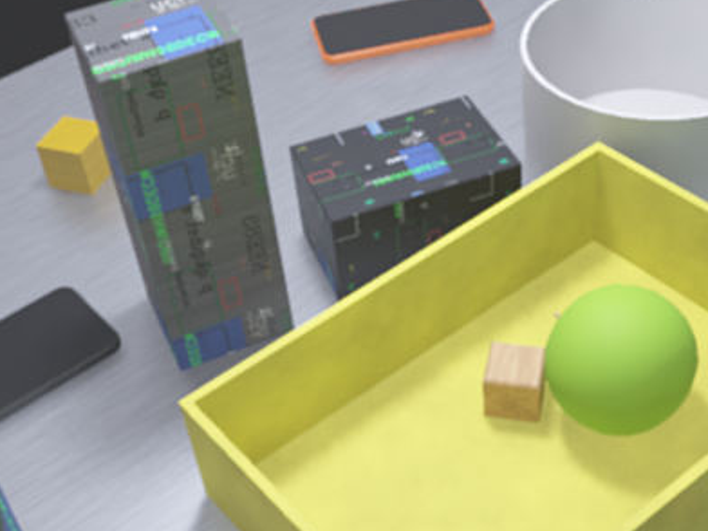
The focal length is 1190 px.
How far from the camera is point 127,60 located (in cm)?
58.3

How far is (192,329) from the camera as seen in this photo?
2.271 ft

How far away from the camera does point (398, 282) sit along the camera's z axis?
64.9cm

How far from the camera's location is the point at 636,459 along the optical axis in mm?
627

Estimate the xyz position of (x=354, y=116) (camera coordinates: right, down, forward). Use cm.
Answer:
(0.1, -11.1, 88.8)

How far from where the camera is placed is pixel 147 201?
62.5 centimetres

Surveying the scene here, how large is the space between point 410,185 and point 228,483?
216mm

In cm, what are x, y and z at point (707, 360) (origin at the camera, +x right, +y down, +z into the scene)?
(20.0, 5.4, 67.3)

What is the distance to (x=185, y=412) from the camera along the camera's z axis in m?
0.591

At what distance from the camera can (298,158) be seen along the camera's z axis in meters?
0.735

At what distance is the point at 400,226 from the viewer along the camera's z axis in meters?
0.708

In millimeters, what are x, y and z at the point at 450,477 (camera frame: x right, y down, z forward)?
(51, 113, 630)

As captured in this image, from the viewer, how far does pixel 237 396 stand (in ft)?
2.000
